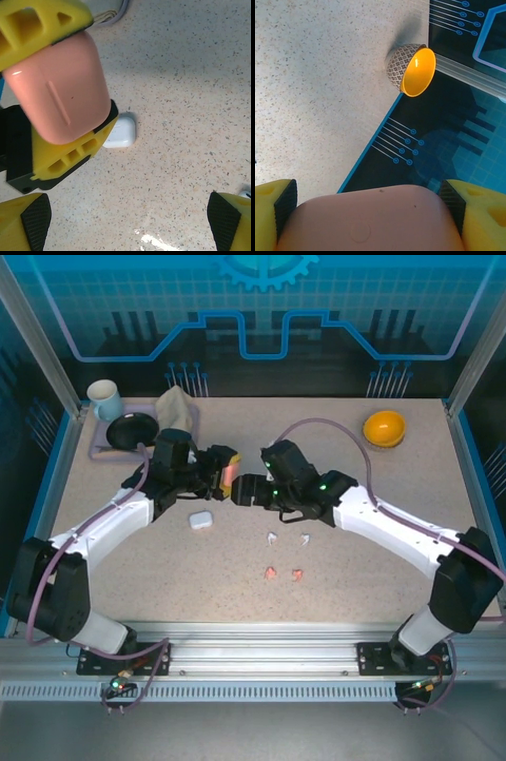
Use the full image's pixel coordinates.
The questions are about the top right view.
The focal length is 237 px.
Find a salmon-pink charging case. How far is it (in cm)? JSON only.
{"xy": [369, 218], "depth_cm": 7.2}
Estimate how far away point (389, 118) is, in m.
0.810
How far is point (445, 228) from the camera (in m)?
0.069
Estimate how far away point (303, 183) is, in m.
0.478
